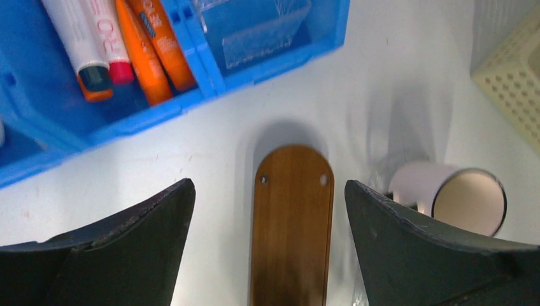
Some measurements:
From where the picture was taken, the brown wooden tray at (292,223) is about 34.6 cm away.
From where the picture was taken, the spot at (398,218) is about 9.1 cm away.
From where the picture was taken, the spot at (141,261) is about 9.0 cm away.
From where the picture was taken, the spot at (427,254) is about 7.1 cm away.
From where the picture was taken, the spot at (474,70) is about 38.8 cm away.
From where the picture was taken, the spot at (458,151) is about 39.4 cm away.
